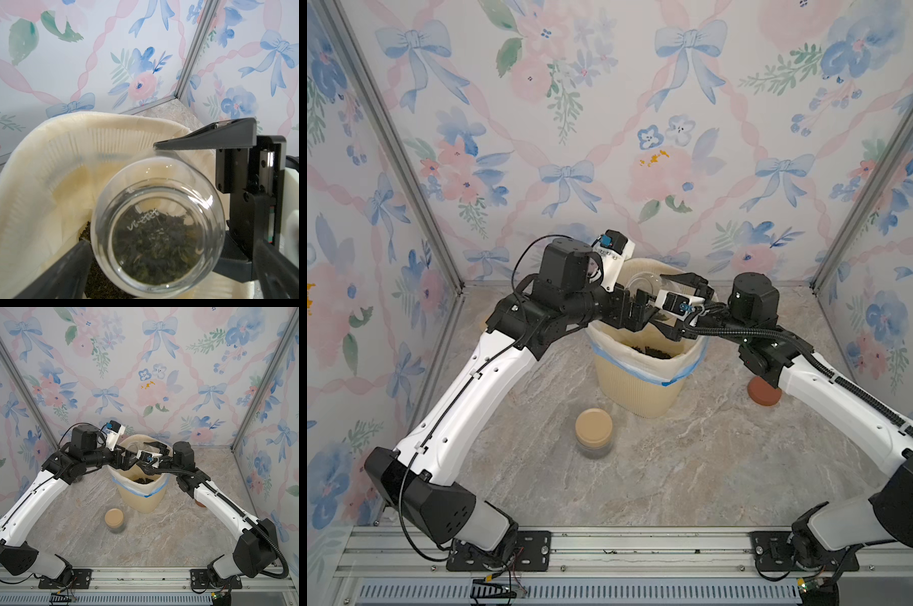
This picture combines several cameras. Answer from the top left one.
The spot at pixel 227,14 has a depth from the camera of 0.558 m.
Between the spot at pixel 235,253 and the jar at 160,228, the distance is 0.089 m.
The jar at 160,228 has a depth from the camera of 0.092 m.
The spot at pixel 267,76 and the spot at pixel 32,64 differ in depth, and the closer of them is the spot at pixel 32,64.
